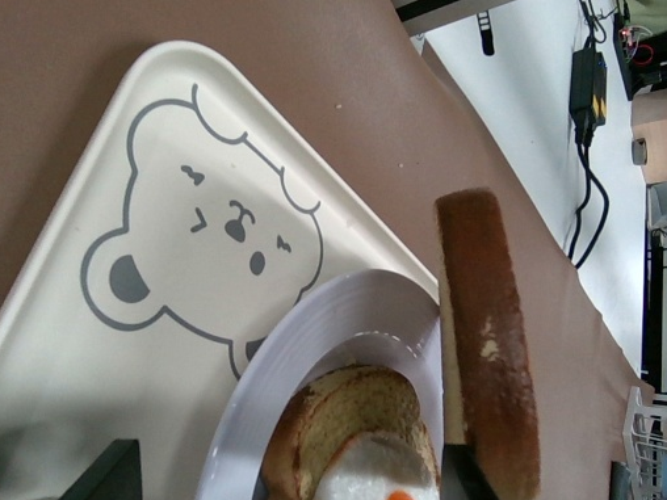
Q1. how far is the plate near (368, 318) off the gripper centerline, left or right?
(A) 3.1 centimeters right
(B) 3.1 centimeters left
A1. A

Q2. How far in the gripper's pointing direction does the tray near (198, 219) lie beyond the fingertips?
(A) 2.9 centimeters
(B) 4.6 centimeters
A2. B

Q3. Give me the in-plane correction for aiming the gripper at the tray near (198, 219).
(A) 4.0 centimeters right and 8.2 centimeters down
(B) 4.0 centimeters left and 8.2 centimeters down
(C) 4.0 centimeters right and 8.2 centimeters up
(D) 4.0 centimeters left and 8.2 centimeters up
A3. D

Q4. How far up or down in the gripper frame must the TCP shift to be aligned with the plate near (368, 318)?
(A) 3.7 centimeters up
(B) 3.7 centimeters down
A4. A

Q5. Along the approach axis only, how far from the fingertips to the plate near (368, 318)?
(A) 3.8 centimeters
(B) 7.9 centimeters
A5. B

